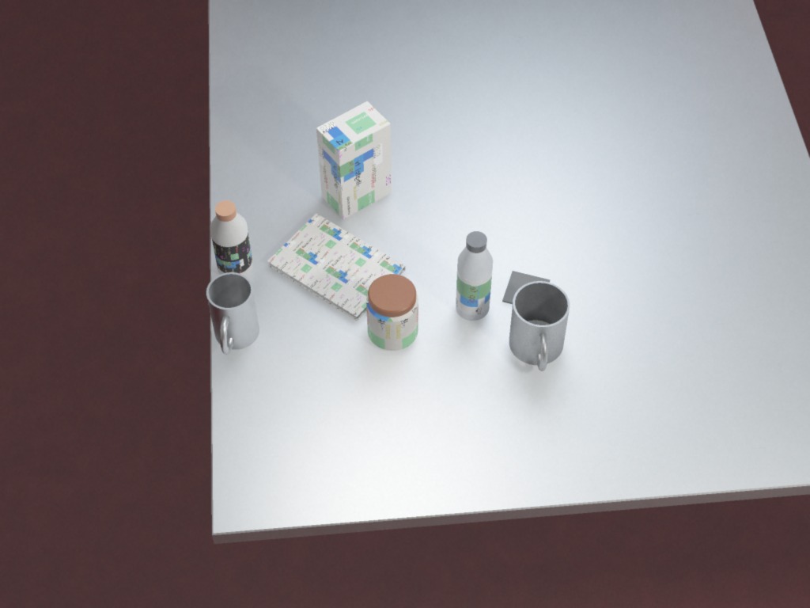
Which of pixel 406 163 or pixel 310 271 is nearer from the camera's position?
pixel 310 271

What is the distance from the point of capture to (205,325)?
3167mm

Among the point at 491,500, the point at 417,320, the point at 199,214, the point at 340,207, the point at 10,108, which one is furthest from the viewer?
the point at 10,108

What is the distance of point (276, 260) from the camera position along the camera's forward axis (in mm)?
2082

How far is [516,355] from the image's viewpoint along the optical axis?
1986 mm

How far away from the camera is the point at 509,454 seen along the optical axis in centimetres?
189.1

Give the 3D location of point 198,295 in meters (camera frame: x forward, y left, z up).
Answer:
(3.219, 0.491, 0.020)

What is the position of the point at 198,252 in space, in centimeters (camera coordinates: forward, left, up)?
(329.6, 50.3, 12.4)

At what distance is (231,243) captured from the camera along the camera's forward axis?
2.002 m

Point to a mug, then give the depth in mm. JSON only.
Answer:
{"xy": [236, 320], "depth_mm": 1940}

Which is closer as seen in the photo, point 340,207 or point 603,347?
point 603,347

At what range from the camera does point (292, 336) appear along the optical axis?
79.22 inches

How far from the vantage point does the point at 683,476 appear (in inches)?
73.60

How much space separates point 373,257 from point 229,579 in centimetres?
100.1

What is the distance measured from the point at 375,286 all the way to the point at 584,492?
16.33 inches

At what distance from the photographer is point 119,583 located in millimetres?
2784

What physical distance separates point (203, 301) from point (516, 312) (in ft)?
4.727

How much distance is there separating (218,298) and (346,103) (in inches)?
19.22
